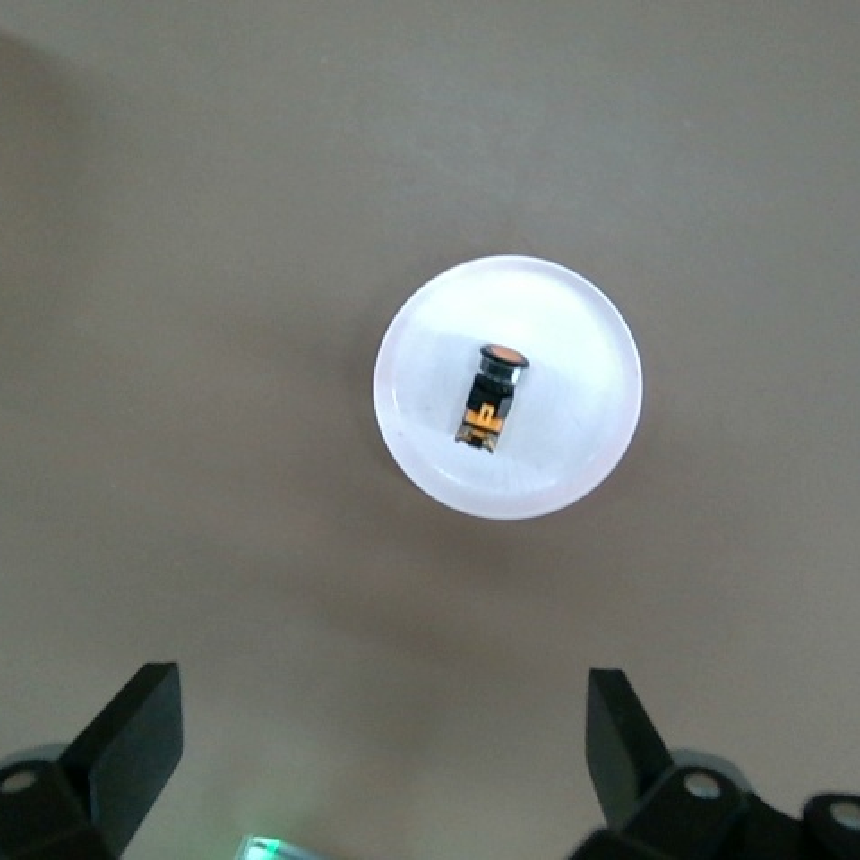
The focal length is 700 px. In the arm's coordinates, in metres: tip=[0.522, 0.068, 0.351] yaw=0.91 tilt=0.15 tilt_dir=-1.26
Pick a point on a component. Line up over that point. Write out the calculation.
Component: pixel (500, 366)
Going straight down, the gripper lands at: (455, 402)
Offset right in the image ≈ 0.031 m
Offset up in the image ≈ 0.032 m
Image right, in the arm's axes = (cos(yaw), sin(yaw)) = (cos(0.91), sin(0.91)) = (0.614, 0.790)
Image up, in the arm's axes = (-sin(yaw), cos(yaw)) = (-0.790, 0.614)
Move = offset right × image right + offset up × image up = 0.031 × (0.614, 0.790) + 0.032 × (-0.790, 0.614) = (-0.006, 0.044) m
Goal = tip + move = (0.522, 0.068) + (-0.006, 0.044) = (0.516, 0.112) m
Distance to move = √((-0.006)² + 0.044²) = 0.044 m
Lined up before moving (within 0.02 m)? 0.044 ≥ 0.02, so no
